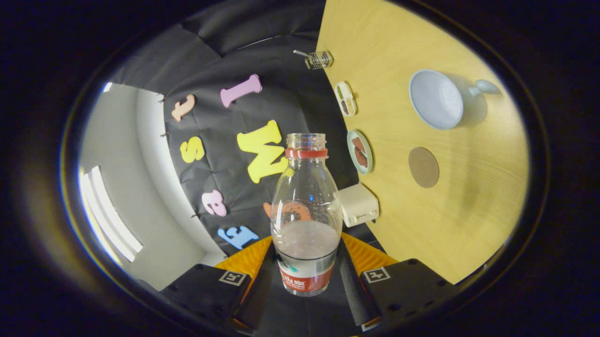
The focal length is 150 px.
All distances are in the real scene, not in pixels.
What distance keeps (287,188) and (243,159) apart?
0.868m

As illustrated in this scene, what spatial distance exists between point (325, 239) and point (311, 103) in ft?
2.651

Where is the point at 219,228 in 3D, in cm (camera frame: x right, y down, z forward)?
(-71.2, 52.1, 108.4)

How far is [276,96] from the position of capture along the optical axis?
740 mm

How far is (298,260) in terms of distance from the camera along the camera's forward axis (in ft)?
0.328

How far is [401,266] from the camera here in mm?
64

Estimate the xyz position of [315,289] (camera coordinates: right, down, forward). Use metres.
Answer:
(0.012, 0.132, 0.112)

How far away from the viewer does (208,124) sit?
77.9 centimetres

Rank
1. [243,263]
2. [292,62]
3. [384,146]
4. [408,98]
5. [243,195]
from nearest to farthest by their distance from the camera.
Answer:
[243,263]
[408,98]
[384,146]
[292,62]
[243,195]

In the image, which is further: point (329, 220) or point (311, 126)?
point (311, 126)

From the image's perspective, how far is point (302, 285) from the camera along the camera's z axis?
108 millimetres

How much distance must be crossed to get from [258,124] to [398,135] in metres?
0.730

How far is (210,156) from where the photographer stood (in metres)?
0.850

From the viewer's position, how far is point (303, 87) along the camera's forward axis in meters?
0.717

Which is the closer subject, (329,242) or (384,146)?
(329,242)

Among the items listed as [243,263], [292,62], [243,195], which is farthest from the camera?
[243,195]

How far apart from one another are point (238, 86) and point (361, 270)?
102.0 cm

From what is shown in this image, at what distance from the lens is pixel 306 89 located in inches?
28.38

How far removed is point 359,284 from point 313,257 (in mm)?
46

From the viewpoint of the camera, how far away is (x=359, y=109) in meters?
0.409

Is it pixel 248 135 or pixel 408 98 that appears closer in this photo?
pixel 408 98

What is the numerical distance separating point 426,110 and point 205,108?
3.491ft

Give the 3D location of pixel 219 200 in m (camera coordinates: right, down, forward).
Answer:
(-0.612, 0.216, 0.977)
